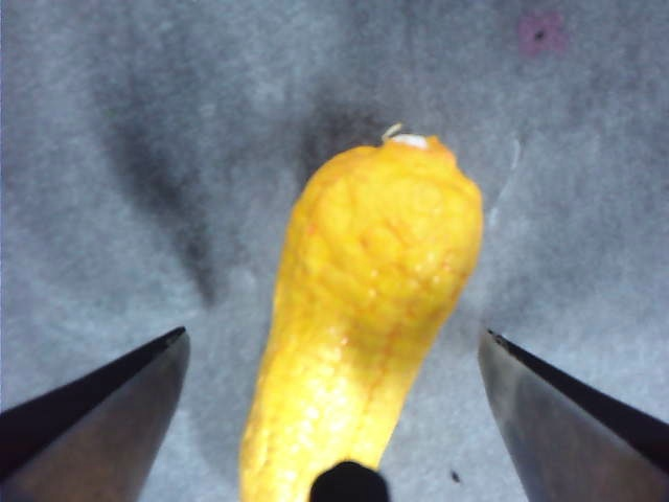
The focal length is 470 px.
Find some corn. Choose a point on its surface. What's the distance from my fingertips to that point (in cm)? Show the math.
Where the fingertips would meet: at (346, 362), depth ≈ 12.3 cm
Corn: at (366, 315), depth ≈ 9.8 cm
Ahead = object depth - fingertip depth = 9.8 - 12.3 = -2.5 cm
Right of the fingertips ≈ 0.4 cm
Down from the fingertips ≈ -1.6 cm
Total distance = √(ahead² + right² + down²) = √((-2.5)² + 0.4² + (-1.6)²) = 3.0 cm
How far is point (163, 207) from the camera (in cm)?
13.5
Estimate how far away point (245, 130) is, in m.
0.125
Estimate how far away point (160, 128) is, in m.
0.127
